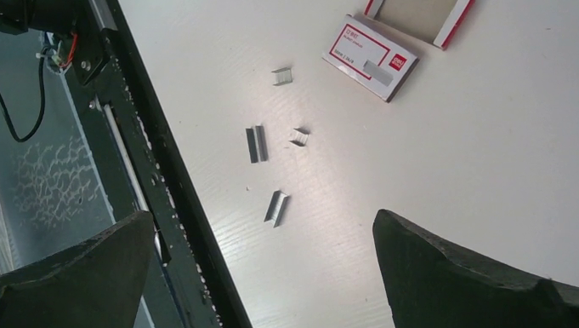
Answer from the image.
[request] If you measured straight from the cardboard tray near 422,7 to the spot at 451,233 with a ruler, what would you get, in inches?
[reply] 6.7 inches.
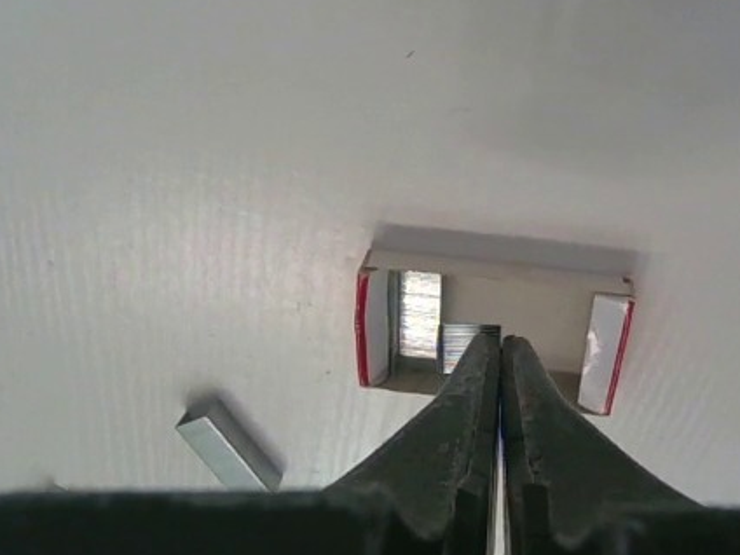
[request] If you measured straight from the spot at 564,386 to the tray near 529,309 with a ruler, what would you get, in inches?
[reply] 1.0 inches.
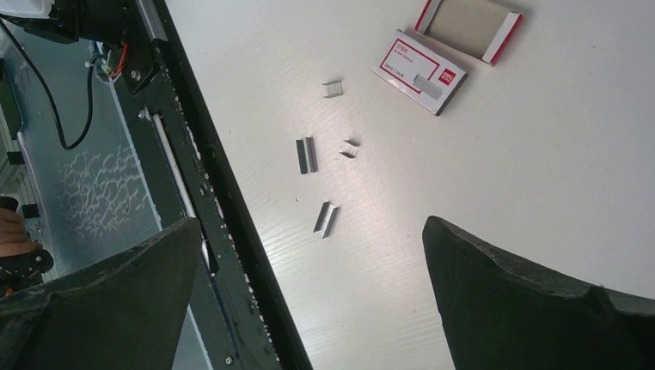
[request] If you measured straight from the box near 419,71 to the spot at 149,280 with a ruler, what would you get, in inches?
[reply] 10.0 inches.
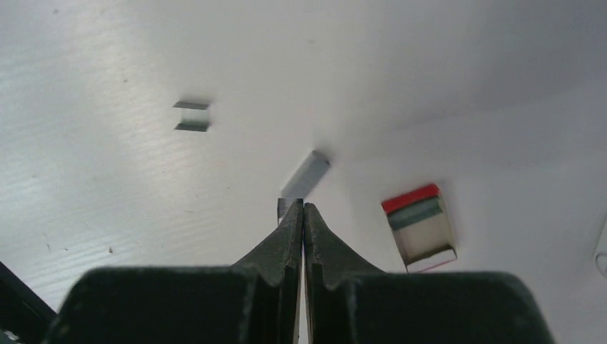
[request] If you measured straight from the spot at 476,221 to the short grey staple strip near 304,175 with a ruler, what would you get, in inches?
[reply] 5.2 inches.
